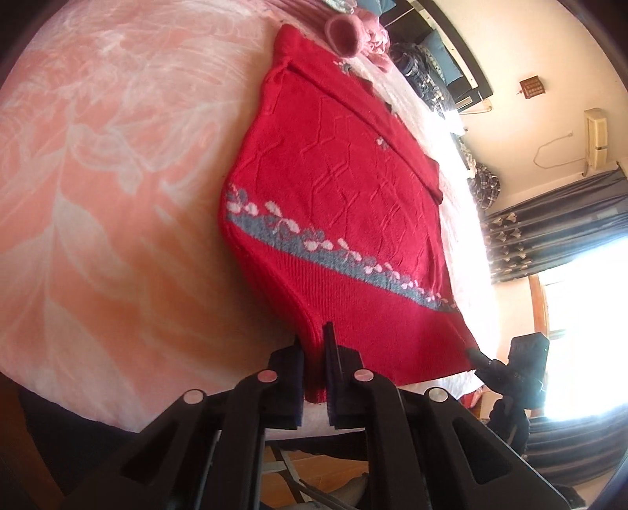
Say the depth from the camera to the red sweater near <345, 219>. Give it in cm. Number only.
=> 23.3
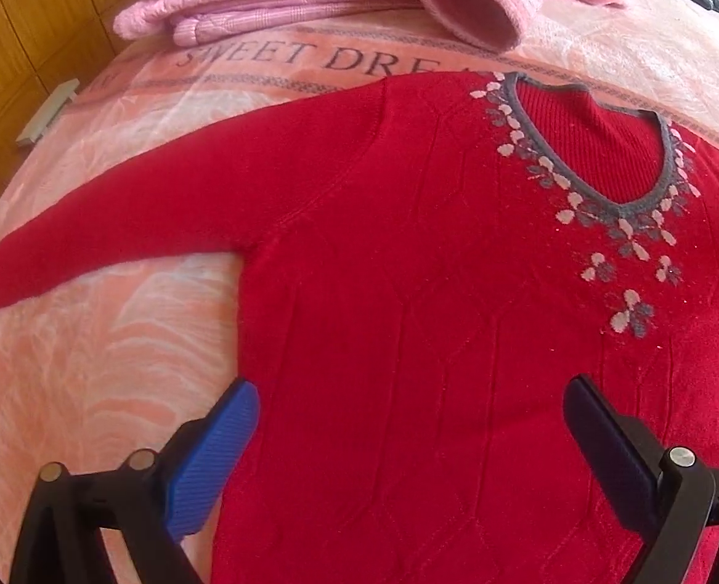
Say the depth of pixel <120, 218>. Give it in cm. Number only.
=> 25.5
